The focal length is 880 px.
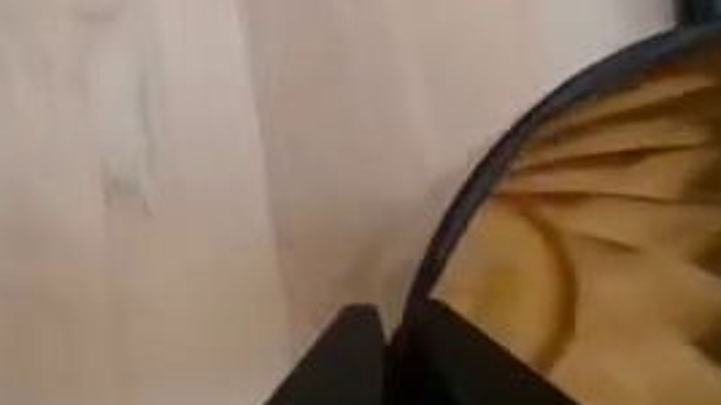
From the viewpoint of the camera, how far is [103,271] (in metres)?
0.222

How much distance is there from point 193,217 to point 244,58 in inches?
1.84

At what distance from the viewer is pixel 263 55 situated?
0.243 m

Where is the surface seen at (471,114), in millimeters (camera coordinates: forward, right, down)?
(269, 33, -27)

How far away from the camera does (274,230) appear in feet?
0.792

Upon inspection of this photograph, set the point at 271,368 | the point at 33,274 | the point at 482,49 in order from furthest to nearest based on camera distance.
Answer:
the point at 482,49 > the point at 271,368 > the point at 33,274

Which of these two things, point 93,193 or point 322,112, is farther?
point 322,112

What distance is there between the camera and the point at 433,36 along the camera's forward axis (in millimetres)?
265

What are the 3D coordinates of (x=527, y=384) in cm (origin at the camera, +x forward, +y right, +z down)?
(8.2, 1.5, 1.7)

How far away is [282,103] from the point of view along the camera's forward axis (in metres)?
0.245

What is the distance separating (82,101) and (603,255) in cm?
14.1

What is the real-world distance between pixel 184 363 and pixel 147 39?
0.087 m

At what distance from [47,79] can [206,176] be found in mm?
49

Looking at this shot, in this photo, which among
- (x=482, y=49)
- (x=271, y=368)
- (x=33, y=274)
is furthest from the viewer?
(x=482, y=49)

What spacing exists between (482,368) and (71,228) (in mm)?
159

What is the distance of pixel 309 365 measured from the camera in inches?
3.37

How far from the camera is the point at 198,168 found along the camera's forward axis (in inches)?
9.21

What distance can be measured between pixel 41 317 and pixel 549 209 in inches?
5.37

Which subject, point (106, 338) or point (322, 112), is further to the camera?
point (322, 112)

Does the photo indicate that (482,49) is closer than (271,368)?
No

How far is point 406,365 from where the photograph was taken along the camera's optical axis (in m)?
0.094

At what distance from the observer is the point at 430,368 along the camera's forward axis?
8.7 centimetres

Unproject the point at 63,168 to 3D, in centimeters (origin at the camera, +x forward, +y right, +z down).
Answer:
(22.0, -7.7, -0.9)
